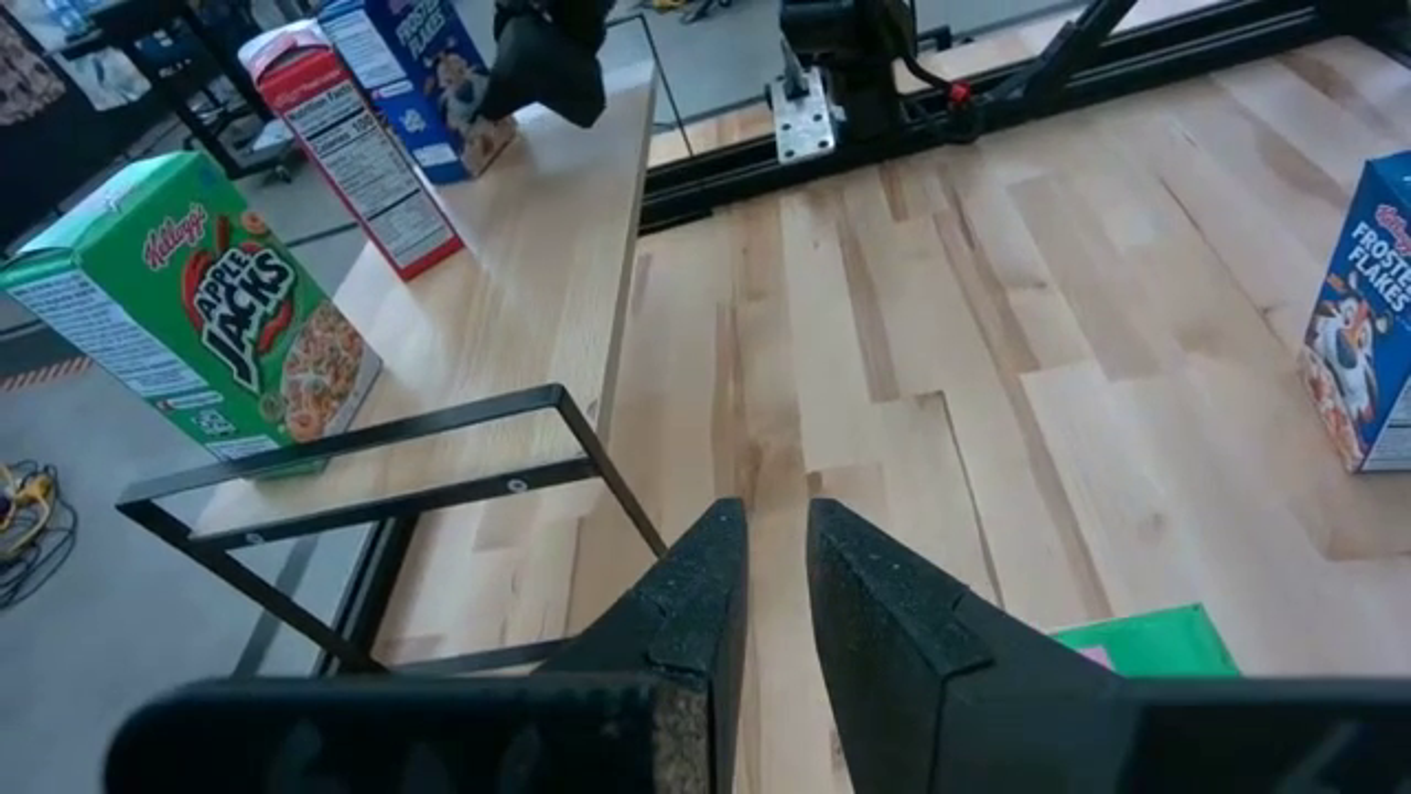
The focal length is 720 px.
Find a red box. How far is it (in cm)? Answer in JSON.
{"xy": [300, 76], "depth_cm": 34.0}
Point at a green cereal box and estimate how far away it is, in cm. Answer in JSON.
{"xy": [159, 276], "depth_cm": 25.7}
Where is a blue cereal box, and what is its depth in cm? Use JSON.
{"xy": [1354, 356], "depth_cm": 31.2}
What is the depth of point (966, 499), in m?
0.38
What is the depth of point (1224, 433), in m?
0.36
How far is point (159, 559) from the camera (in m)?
1.96
